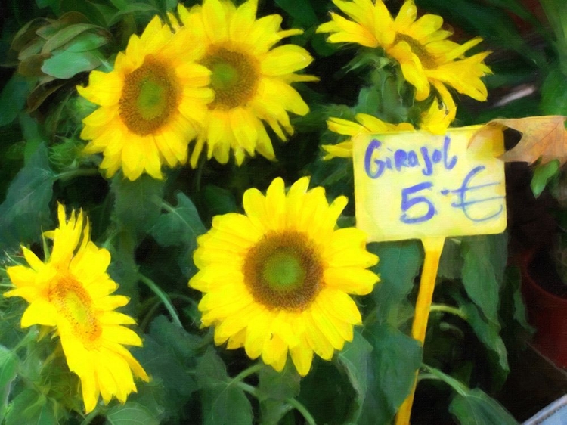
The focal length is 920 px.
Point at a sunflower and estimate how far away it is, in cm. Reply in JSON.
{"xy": [80, 310], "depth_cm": 60.6}
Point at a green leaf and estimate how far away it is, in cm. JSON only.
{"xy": [167, 366], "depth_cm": 70.2}
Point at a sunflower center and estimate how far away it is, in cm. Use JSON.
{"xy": [149, 97], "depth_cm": 66.9}
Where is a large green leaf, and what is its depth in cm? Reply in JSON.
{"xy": [484, 271], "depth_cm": 70.9}
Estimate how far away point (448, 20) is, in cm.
81.6
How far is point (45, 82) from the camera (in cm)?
75.2
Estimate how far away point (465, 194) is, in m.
0.673
